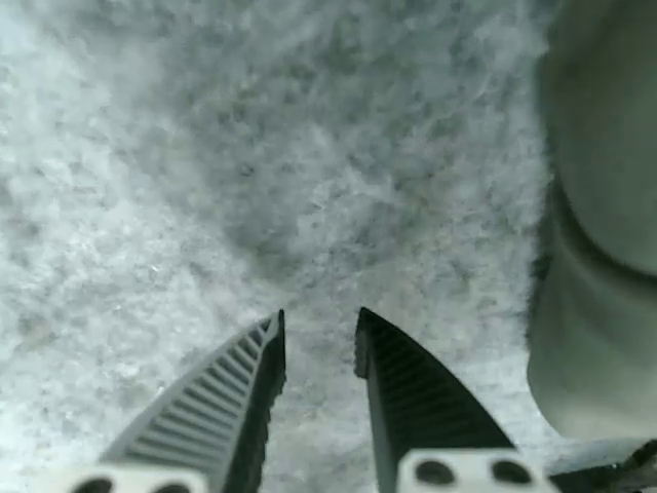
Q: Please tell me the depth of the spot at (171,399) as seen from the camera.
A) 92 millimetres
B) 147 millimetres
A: A) 92 millimetres
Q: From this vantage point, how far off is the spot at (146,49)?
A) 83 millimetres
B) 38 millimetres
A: A) 83 millimetres
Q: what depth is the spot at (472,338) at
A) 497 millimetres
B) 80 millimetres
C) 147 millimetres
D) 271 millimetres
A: C) 147 millimetres
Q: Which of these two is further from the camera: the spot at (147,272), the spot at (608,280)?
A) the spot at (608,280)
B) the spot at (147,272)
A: B) the spot at (147,272)
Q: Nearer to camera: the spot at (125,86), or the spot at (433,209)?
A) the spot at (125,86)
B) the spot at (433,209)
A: A) the spot at (125,86)
